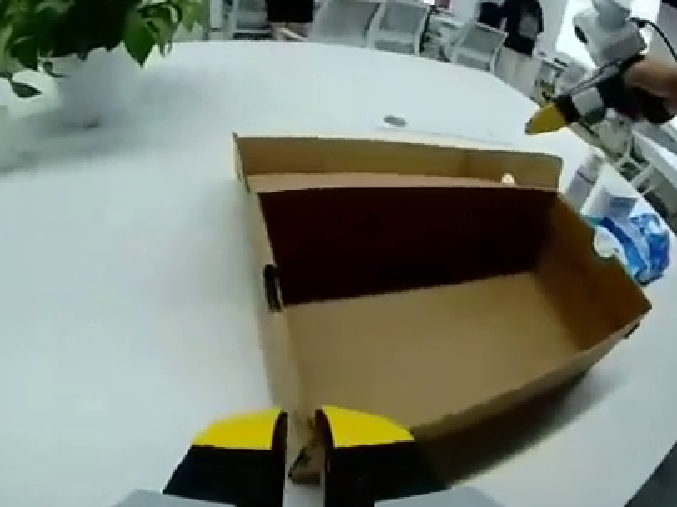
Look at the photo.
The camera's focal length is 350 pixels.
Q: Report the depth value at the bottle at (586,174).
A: approximately 37.0 centimetres
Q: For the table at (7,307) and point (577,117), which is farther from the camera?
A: point (577,117)
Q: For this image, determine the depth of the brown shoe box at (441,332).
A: approximately 26.6 centimetres
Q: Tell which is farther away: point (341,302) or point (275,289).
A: point (341,302)
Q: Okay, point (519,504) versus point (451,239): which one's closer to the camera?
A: point (519,504)
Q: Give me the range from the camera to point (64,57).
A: approximately 29.6 centimetres
